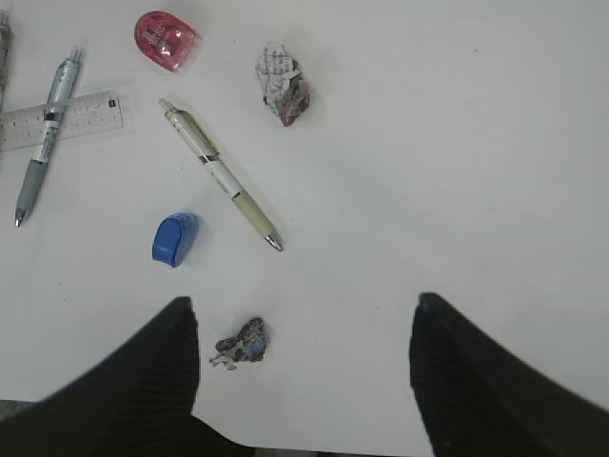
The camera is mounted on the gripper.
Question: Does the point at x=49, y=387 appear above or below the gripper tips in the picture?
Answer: Below.

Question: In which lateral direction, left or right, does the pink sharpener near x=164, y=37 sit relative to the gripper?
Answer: Left.

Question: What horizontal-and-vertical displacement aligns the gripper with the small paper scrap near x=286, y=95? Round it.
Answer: 1 cm to the left, 1 cm up.

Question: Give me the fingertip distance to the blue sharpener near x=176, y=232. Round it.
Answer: About 23 cm.

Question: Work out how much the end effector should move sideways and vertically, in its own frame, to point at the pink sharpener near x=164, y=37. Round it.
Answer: 10 cm to the left, 5 cm up.

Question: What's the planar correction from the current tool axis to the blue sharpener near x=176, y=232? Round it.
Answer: 9 cm to the left, 8 cm down.

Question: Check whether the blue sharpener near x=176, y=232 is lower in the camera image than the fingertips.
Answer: No.

